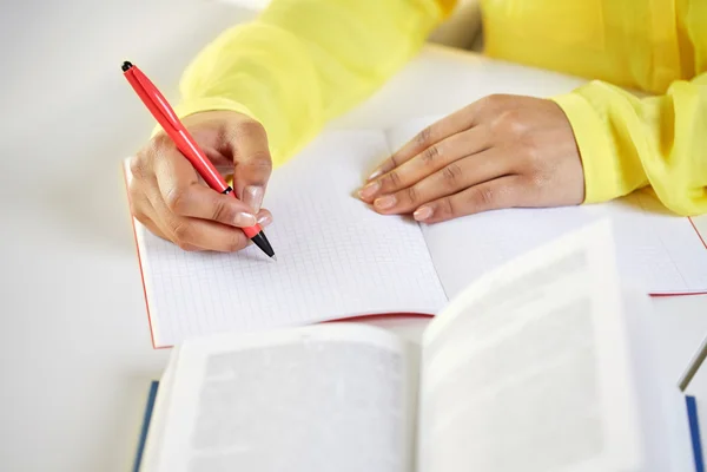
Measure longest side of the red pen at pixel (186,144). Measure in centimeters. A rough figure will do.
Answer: 13 cm.
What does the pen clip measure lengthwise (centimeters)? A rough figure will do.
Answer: 4 cm.
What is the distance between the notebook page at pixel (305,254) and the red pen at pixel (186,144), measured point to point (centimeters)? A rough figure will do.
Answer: 9 cm.
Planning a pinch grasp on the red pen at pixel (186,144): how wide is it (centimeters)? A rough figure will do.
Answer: 1 cm.
